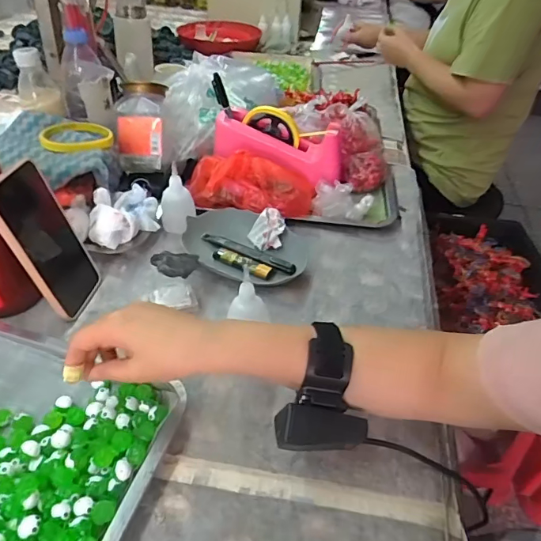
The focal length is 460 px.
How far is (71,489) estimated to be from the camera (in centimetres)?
34.4

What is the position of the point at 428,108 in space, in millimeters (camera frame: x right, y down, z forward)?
(372, -381, 1078)

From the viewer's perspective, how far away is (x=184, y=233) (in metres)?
0.592

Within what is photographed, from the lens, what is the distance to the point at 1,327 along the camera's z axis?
0.472 m

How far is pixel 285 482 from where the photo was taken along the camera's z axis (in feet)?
1.239

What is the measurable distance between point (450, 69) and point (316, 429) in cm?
87.4

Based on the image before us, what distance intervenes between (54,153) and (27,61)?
0.147 meters

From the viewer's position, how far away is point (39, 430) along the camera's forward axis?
1.276ft

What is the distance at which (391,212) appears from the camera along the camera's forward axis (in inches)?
26.82

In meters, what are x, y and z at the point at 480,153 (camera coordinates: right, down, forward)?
(0.498, -0.279, 1.086)

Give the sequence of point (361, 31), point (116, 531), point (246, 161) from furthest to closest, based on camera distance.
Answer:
point (361, 31) → point (246, 161) → point (116, 531)

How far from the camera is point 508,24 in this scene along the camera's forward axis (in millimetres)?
884

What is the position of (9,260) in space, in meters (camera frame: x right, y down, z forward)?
(-0.260, -0.010, 0.454)

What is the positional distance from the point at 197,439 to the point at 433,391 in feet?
0.676

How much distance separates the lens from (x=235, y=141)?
678mm

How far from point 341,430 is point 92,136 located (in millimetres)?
506

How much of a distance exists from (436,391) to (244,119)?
0.480m

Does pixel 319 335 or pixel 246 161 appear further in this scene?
pixel 246 161

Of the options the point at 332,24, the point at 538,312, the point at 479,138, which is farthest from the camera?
the point at 332,24

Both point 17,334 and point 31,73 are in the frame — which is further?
point 31,73

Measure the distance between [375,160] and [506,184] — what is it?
1635 mm

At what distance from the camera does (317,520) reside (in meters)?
0.358

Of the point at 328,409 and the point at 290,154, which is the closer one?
the point at 328,409
